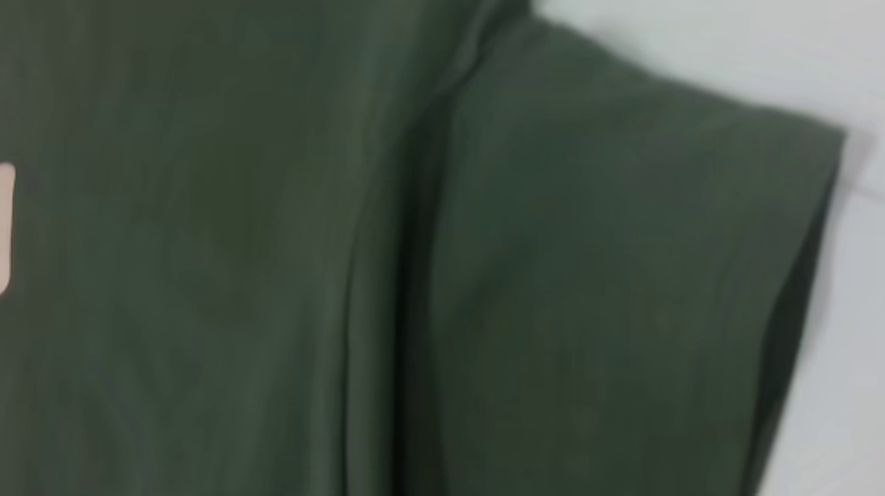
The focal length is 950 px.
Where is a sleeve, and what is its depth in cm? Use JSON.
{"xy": [608, 280], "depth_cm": 24.8}
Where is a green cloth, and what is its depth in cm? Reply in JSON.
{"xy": [348, 319], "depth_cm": 26.8}
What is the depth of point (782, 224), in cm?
23.5
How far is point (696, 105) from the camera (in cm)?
25.1
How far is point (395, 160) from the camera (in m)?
0.273
